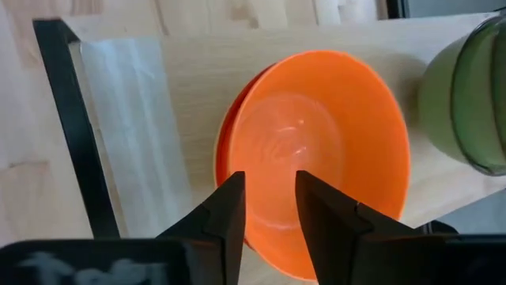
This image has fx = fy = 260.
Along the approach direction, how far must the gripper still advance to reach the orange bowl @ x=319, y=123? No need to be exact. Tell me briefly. The orange bowl @ x=319, y=123: 7 centimetres.
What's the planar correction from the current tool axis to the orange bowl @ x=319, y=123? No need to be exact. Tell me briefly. Just 4 centimetres right and 1 centimetre up.
